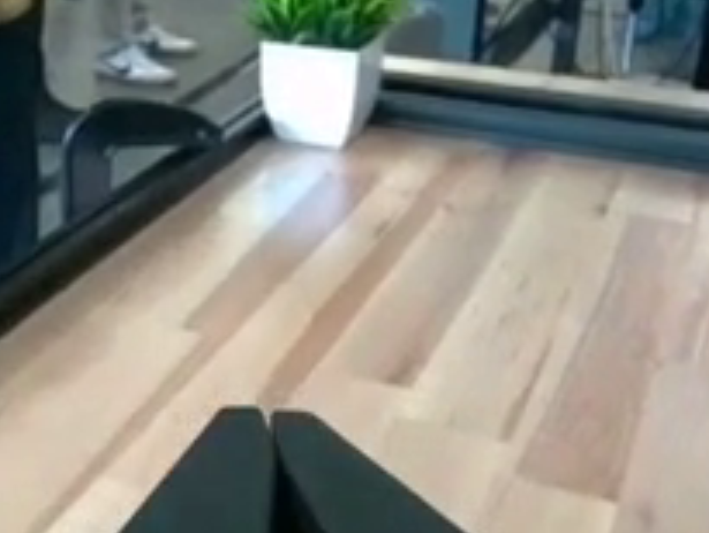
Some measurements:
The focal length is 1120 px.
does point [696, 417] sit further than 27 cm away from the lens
Yes.
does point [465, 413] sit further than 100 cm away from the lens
No.
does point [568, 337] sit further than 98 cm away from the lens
No.
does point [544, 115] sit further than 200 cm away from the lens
No.
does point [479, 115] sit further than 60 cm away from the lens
Yes.
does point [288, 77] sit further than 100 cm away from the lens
No.
